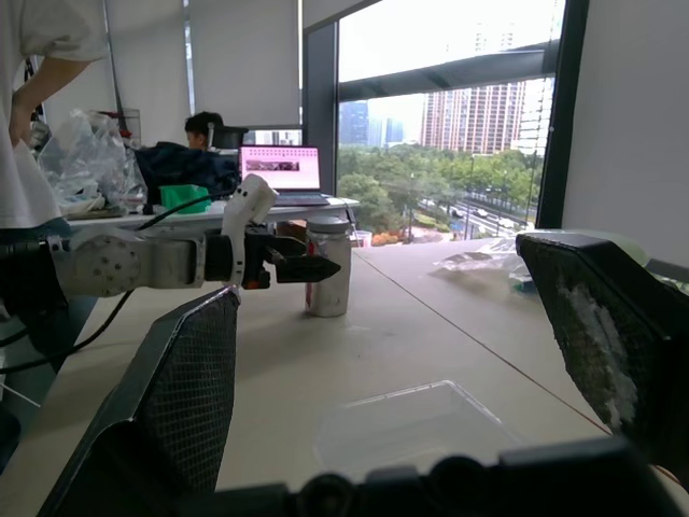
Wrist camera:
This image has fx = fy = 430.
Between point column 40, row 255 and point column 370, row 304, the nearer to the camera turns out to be point column 40, row 255.
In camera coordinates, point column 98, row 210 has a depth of one hundred fifty-two centimetres.
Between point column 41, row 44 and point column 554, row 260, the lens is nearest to point column 554, row 260.
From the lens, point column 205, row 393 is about eight centimetres away.
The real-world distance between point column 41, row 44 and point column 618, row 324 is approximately one hundred twenty-five centimetres.
